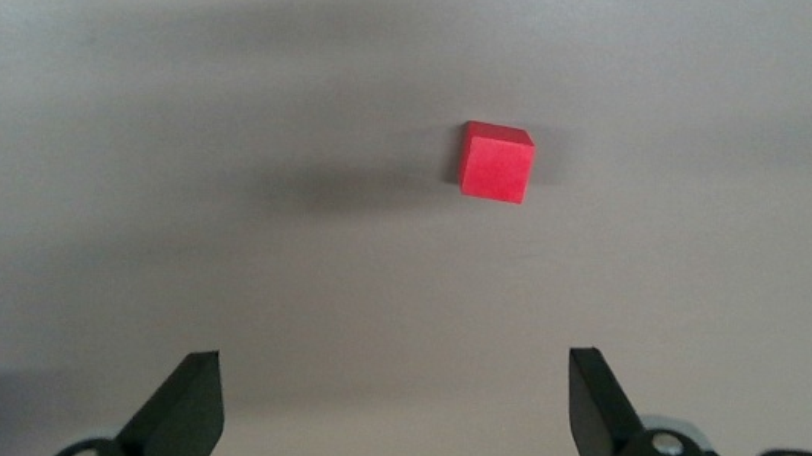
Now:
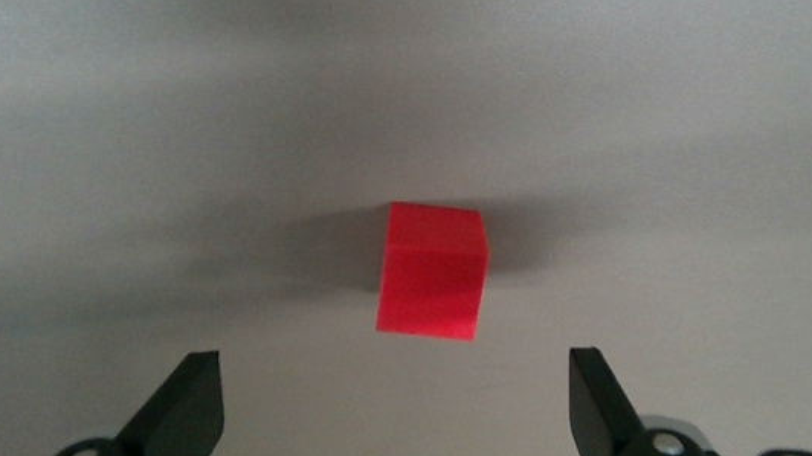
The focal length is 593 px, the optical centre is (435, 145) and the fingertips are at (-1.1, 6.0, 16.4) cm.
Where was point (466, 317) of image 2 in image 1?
[518, 188]
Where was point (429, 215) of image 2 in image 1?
[493, 129]
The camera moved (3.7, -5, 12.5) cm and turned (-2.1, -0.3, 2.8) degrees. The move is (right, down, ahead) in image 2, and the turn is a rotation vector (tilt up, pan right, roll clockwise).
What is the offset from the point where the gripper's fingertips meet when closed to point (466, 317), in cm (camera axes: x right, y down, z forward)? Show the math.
In image 1: (518, 188)
Lens distortion: small
With the camera's turn undone = (518, 188) rotated by (2.1, 0.3, -2.8) degrees = (522, 162)
Shift in y = 162 - 317 = -155 px
Pixels from centre = 162 - 145 = 17 px
Depth = (focal length * move down - pixels from centre * move ahead) / shift = (593 * (-5) - 17 * 12.5) / (-155) = (-2965 - 212.5) / (-155) = -3177.5 / (-155) = 20.5 cm
Right of the camera = (x - centre x) * depth / focal length = (466 - 435) * 20.5 / 593 = 1.1 cm
Down from the camera = (y - centre y) * depth / focal length = (317 - 145) * 20.5 / 593 = 5.9 cm
From the fingertips = (right, down, depth) - fingertips = (1.1, 5.9, 20.5) - (-1.1, 6.0, 16.4) = (2.2, -0.1, 4.1) cm
Would the fingertips close on that exact spot? no
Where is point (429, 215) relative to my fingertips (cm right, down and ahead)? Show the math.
In image 1: (493, 129)
Lens distortion: small
With the camera's turn undone = (493, 129) rotated by (2.1, 0.3, -2.8) degrees = (495, 104)
Shift in y = 104 - 215 = -111 px
Pixels from centre = 104 - 145 = -41 px
Depth = (focal length * move down - pixels from centre * move ahead) / shift = (593 * (-5) - (-41) * 12.5) / (-111) = (-2965 - (-512.5)) / (-111) = -2452.5 / (-111) = 22.1 cm
Right of the camera = (x - centre x) * depth / focal length = (429 - 435) * 22.1 / 593 = -0.2 cm
Down from the camera = (y - centre y) * depth / focal length = (215 - 145) * 22.1 / 593 = 2.6 cm
From the fingertips = (right, down, depth) - fingertips = (-0.2, 2.6, 22.1) - (-1.1, 6.0, 16.4) = (0.9, -3.4, 5.7) cm
Would the fingertips close on that exact spot? no
